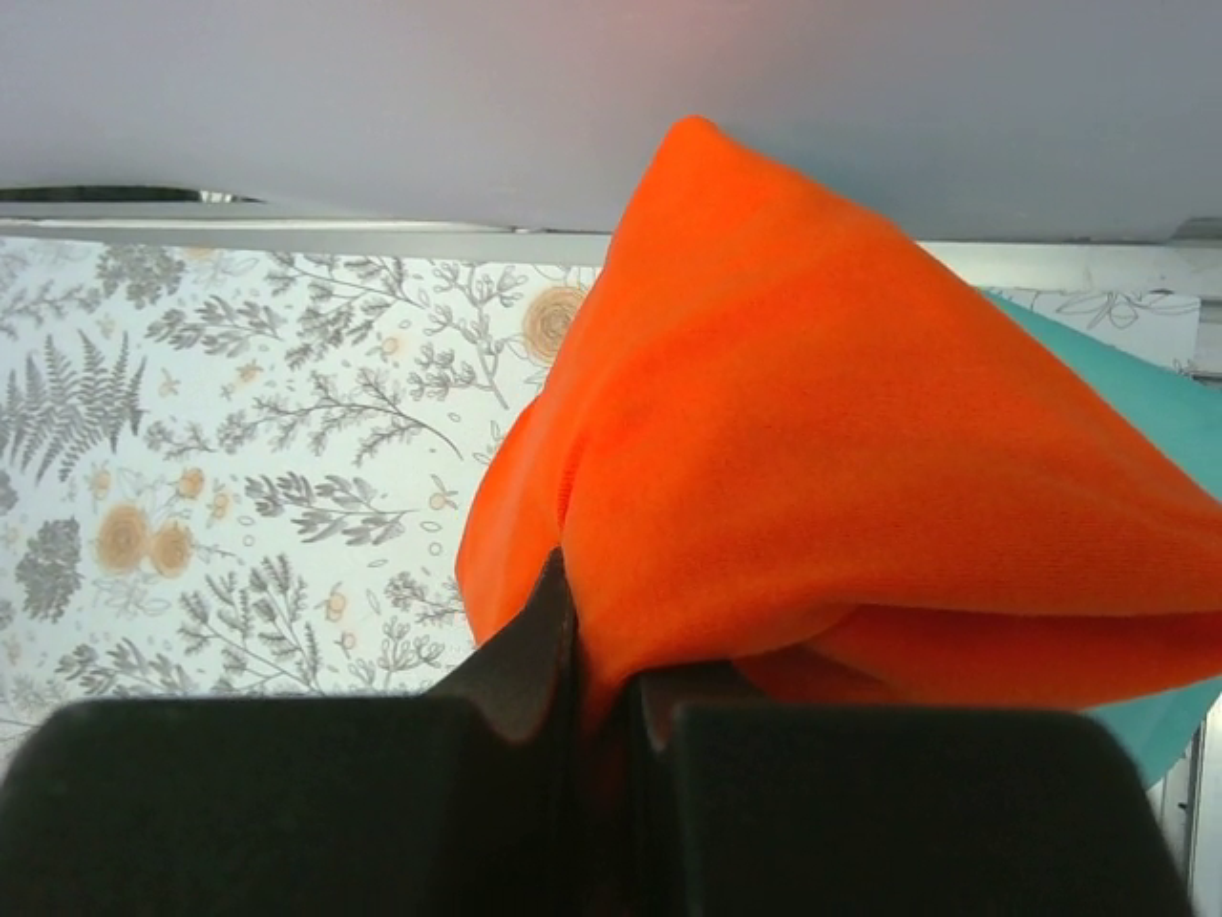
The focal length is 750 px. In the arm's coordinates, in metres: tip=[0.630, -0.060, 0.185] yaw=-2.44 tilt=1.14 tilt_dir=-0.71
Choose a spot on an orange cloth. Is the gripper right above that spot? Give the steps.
Orange cloth: at (804, 467)
Where the gripper would land: (747, 606)
Gap right in the picture ≈ 0.043 m
Gap up in the picture ≈ 0.007 m
Picture right, in the arm's axes = (cos(yaw), sin(yaw)) = (cos(-2.44), sin(-2.44)) = (-0.764, -0.645)
Picture up, in the arm's axes = (-sin(yaw), cos(yaw)) = (0.645, -0.764)
Move = gap right * picture right + gap up * picture up = 0.043 * (-0.764, -0.645) + 0.007 * (0.645, -0.764) = (-0.028, -0.033) m
New position = tip + move = (0.630, -0.060) + (-0.028, -0.033) = (0.602, -0.093) m
Length of the move = sqrt((-0.028)^2 + (-0.033)^2) = 0.043 m
Lined up (within 0.02 m)? 0.043 >= 0.02, so no
